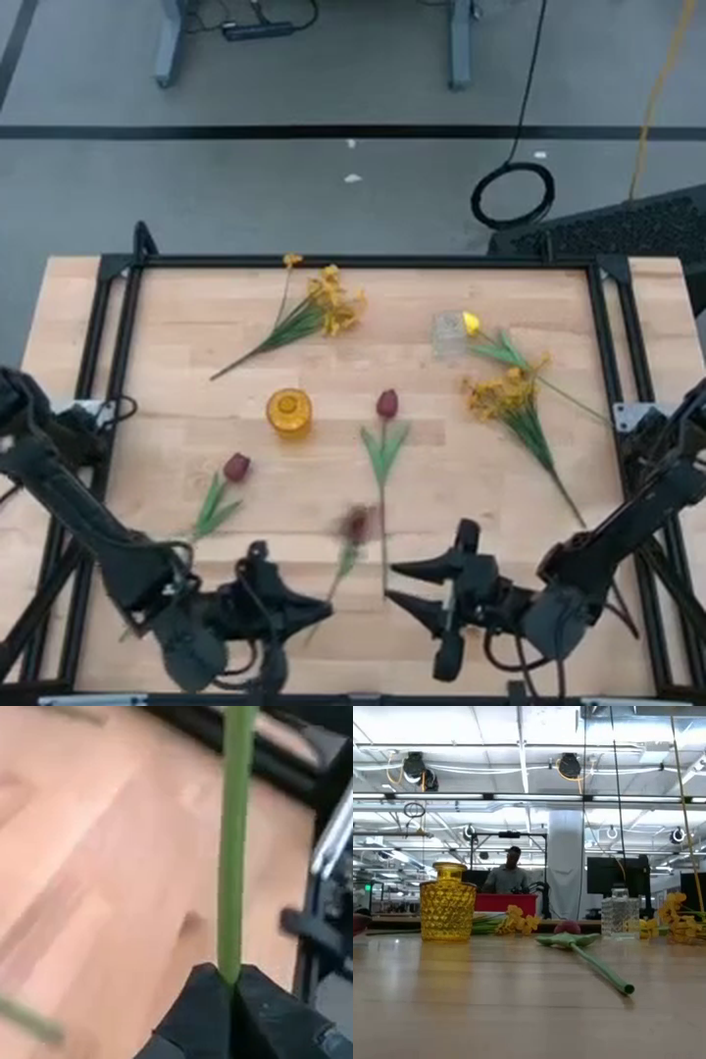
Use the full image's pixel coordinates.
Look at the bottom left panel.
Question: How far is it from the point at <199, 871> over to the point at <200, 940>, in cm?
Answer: Approximately 7 cm

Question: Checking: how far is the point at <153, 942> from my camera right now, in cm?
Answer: Approximately 35 cm

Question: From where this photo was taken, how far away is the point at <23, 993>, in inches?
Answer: Approximately 11 in

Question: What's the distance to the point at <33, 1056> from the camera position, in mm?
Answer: Approximately 256 mm

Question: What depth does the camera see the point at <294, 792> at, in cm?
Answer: Approximately 59 cm

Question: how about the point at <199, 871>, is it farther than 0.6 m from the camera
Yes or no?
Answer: No

